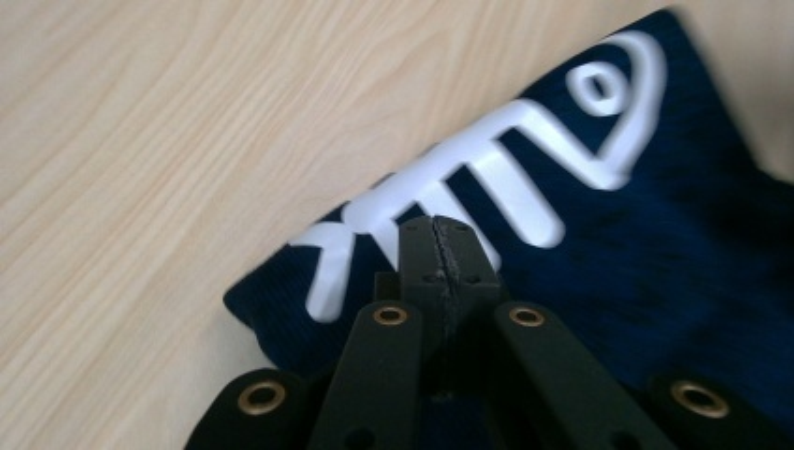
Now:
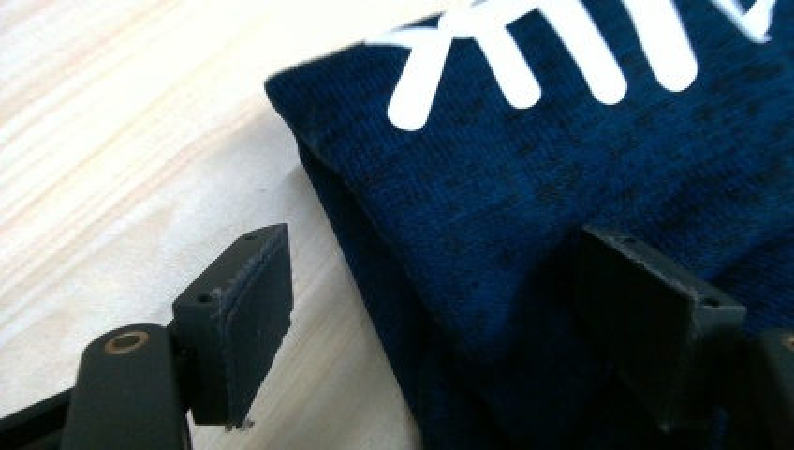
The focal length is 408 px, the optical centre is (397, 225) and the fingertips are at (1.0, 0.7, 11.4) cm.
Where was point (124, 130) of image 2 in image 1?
[117, 332]
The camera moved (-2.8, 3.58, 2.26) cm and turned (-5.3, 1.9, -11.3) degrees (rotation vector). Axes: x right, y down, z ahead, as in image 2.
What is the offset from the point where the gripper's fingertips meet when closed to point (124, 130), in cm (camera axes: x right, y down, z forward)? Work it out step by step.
In image 1: (117, 332)
Lens distortion: small
With the camera's turn undone = (117, 332) rotated by (5.3, -1.9, 11.3) degrees = (89, 236)
Disparity in y = 236 - 130 = 106 px
Pixels from centre = 236 - 225 = 11 px
Depth = (focal length · move down - pixels from centre · move ahead) / disparity = (408 · 3.58 - 11 · 2.26) / 106 = (1460.64 - 24.86) / 106 = 1435.78 / 106 = 13.5 cm
Right of the camera = (x - centre x) · depth / focal length = (124 - 397) · 13.5 / 408 = -9.0 cm
Down from the camera = (y - centre y) · depth / focal length = (130 - 225) · 13.5 / 408 = -3.1 cm
From the fingertips = (right, down, depth) - fingertips = (-9.0, -3.1, 13.5) - (1.0, 0.7, 11.4) = (-10.0, -3.8, 2.1) cm
If I closed now, would that point be between the fingertips? no
